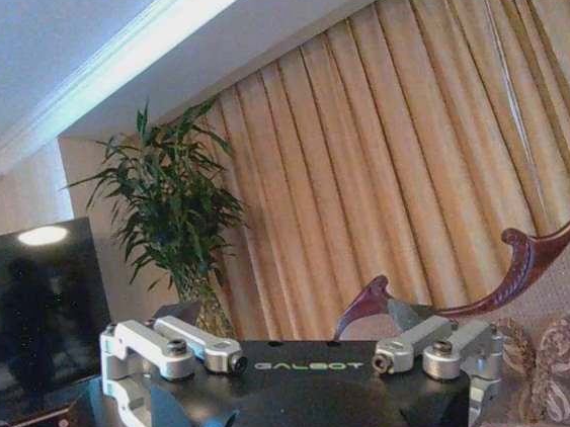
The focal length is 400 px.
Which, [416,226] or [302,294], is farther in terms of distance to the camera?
[302,294]

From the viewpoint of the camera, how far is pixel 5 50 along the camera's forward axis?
6.555 feet

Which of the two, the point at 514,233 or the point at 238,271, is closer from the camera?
the point at 514,233

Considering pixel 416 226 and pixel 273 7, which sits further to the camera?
pixel 416 226

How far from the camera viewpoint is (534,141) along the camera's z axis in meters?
1.857

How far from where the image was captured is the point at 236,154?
9.204ft

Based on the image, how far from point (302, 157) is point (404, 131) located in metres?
0.654

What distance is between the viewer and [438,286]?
84.65 inches

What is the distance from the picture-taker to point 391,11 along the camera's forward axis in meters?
2.196

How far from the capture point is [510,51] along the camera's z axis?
190.4 centimetres

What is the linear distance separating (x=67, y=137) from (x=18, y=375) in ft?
5.027

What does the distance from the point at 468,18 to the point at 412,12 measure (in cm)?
29.1

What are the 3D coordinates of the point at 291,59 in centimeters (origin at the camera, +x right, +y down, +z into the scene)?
(3.8, -99.3, 254.8)

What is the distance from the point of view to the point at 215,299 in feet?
7.270

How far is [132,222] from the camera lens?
7.272 ft

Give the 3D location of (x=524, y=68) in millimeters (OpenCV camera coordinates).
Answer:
(1127, -684, 1876)

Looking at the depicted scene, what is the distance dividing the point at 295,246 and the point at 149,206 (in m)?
0.967

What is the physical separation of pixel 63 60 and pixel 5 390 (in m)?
1.833

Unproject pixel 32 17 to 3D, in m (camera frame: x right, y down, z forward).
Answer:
(-1.196, -0.930, 1.838)

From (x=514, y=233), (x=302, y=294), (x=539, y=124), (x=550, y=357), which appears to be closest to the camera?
(x=550, y=357)

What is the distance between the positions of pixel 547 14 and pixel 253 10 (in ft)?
4.470

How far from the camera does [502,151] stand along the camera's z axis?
1.925 meters

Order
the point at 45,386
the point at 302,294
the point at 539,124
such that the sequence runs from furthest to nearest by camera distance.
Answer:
the point at 302,294 > the point at 45,386 > the point at 539,124
